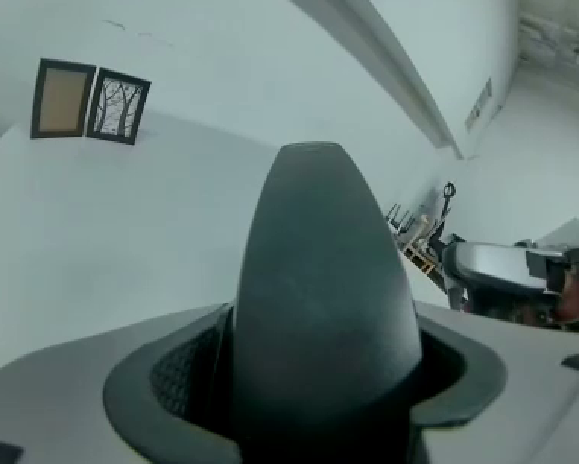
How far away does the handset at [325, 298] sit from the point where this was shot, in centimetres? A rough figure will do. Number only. 9
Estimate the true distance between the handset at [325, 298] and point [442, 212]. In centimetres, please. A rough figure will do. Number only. 259
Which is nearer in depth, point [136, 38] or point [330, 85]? point [136, 38]
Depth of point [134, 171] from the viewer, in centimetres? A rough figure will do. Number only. 38
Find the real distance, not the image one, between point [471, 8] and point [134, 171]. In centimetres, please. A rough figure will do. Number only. 180
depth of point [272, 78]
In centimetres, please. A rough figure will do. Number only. 74
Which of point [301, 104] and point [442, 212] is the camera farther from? point [442, 212]
